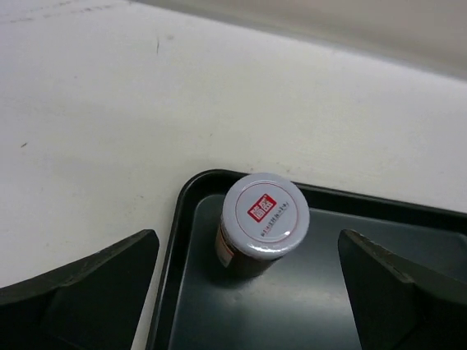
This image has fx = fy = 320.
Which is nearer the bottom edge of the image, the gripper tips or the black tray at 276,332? the black tray at 276,332
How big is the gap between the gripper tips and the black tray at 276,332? approx. 168 mm
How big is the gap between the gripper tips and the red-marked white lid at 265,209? approx. 73 mm
